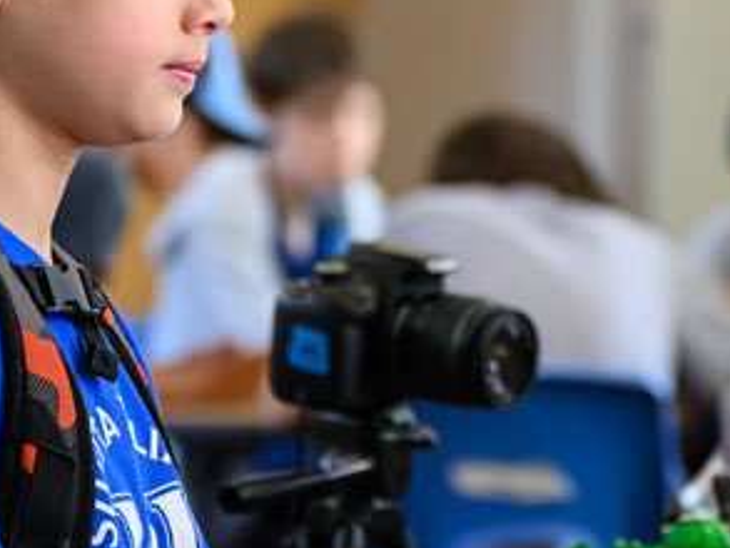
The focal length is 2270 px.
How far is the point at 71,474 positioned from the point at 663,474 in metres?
1.64

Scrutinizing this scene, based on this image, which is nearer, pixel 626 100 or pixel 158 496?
pixel 158 496

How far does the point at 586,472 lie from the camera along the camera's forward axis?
2.61 m

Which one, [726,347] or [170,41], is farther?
[726,347]

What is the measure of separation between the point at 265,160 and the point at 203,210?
18 centimetres

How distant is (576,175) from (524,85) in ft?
9.77

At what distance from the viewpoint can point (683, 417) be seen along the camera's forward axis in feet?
11.5

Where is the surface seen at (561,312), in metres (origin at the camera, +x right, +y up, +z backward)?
(0.26, -0.05, -3.00)

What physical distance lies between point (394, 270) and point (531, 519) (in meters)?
1.09

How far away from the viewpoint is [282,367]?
5.45 ft

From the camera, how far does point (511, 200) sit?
3.13m

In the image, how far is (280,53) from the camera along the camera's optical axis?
379cm

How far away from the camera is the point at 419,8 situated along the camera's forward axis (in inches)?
247

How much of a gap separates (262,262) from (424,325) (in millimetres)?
2118

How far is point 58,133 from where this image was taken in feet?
3.85

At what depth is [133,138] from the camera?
1.18 m

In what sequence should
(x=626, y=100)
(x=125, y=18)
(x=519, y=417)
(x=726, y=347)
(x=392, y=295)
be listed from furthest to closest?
(x=626, y=100) > (x=726, y=347) > (x=519, y=417) > (x=392, y=295) > (x=125, y=18)

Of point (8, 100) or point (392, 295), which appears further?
point (392, 295)

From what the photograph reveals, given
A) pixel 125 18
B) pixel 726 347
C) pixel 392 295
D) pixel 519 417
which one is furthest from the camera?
pixel 726 347

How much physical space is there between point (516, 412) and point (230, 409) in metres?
0.70

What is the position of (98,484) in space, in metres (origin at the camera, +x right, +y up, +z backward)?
(-0.13, -0.10, -1.09)

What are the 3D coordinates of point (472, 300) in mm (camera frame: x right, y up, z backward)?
(77, -19, -1619)

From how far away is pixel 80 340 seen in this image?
1.14 m
